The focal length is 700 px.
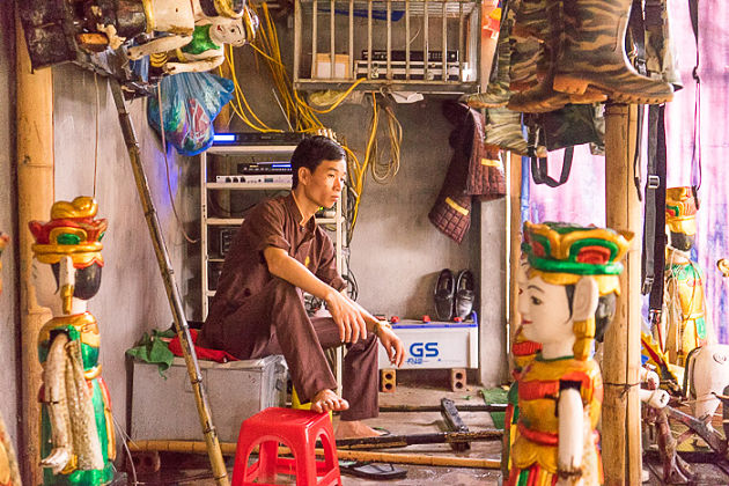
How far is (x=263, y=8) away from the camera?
15.9ft

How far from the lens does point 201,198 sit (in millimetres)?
4277

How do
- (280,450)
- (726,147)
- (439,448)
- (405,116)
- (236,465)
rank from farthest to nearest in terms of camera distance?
(405,116), (726,147), (439,448), (280,450), (236,465)

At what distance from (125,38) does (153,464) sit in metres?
2.01

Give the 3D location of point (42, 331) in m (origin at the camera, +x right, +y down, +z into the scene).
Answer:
(-0.81, 0.22, 1.77)

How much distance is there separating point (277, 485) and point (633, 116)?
1995mm

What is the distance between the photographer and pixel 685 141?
4426 mm

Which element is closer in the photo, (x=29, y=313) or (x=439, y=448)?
(x=29, y=313)

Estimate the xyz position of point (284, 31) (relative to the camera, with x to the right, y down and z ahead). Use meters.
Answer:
(-0.57, -1.51, 5.00)

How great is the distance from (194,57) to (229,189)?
2.22m

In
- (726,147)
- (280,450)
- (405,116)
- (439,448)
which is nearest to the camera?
(280,450)

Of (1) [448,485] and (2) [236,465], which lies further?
(1) [448,485]

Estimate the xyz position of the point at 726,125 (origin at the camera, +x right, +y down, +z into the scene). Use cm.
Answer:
(224, -73, 434)

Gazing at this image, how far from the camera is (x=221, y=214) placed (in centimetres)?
469

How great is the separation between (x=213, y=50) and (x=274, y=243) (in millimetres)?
801

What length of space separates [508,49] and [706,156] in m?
2.29

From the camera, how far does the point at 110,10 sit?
1963mm

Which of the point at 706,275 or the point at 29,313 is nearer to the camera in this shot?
the point at 29,313

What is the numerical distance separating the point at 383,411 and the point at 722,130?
8.89 feet

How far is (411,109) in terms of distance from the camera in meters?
5.14

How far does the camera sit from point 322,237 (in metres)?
3.38

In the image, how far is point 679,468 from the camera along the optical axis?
2934 millimetres

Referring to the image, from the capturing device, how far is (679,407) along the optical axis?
357cm
